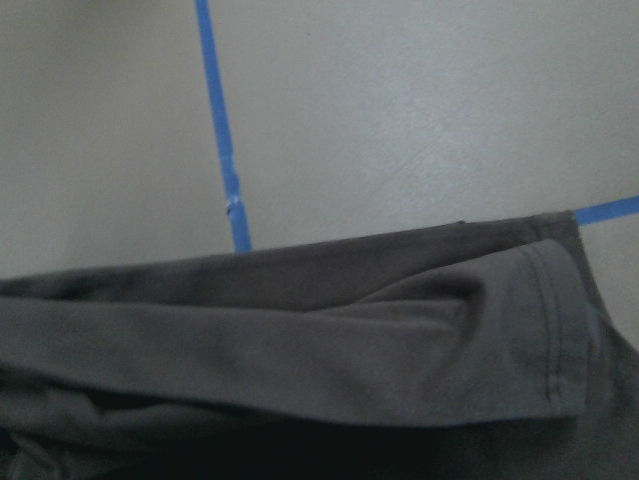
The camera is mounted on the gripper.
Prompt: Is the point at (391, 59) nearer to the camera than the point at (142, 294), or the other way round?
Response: The point at (142, 294).

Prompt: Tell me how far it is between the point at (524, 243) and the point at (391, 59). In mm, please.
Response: 158 mm.

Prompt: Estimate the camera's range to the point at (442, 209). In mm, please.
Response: 265 mm.

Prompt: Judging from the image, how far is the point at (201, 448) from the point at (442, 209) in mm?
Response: 180 mm.

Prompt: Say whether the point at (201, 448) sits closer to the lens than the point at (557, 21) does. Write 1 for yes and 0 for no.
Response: 1

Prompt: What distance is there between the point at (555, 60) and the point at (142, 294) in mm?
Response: 308 mm.

